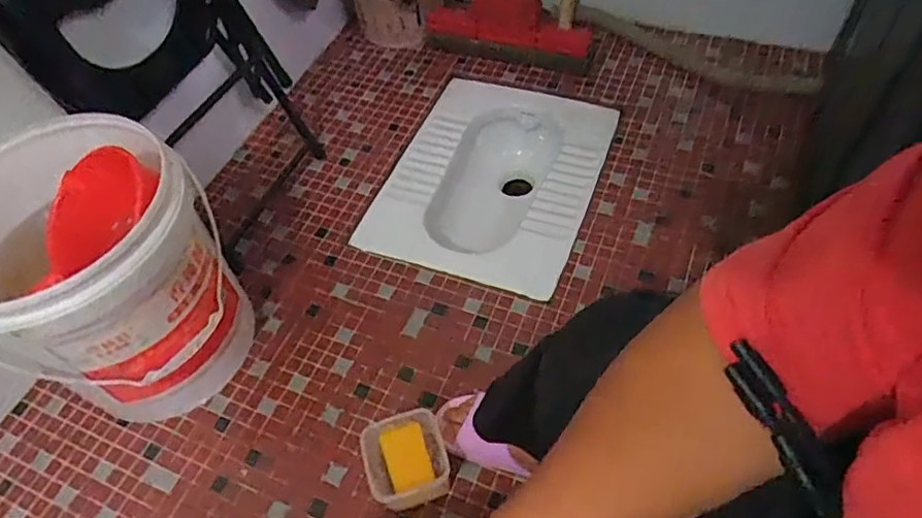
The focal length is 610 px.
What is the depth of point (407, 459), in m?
0.766
